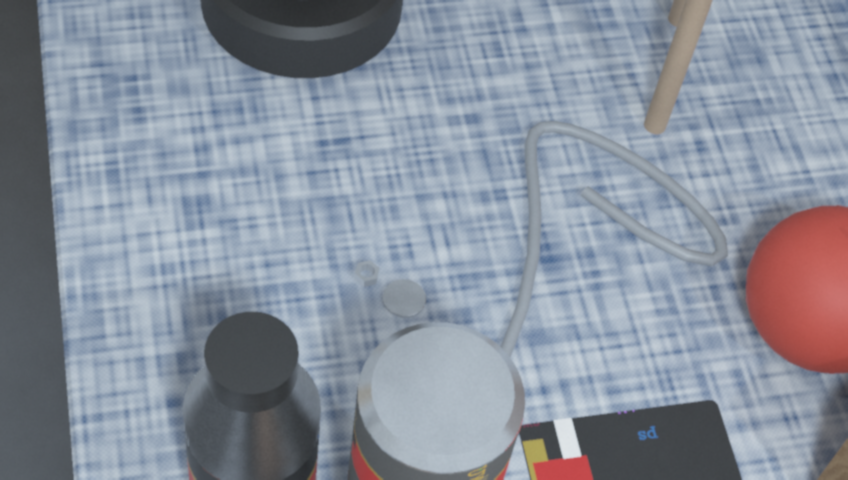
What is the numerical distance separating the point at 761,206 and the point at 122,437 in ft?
0.995

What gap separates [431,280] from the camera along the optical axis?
649mm

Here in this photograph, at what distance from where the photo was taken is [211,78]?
0.699 meters

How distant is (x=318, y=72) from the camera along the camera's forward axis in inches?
27.41

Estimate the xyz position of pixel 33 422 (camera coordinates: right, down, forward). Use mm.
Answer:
(-404, 189, 1556)

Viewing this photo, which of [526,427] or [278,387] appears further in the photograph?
[526,427]

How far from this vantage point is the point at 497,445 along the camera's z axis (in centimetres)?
46.2

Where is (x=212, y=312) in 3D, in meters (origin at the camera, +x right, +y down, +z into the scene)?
(-0.089, 0.030, 0.630)

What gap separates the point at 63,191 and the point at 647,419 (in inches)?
10.63

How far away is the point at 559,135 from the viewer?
699 millimetres

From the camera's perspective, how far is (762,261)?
61.5 centimetres

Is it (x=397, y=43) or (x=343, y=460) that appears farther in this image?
(x=397, y=43)

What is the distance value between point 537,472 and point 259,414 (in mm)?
158

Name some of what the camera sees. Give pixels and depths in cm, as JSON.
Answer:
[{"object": "bottle", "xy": [252, 405], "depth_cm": 47.6}]

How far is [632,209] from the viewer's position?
0.679m

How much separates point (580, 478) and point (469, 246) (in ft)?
0.385

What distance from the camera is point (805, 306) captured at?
59.6 centimetres

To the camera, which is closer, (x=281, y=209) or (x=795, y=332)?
(x=795, y=332)
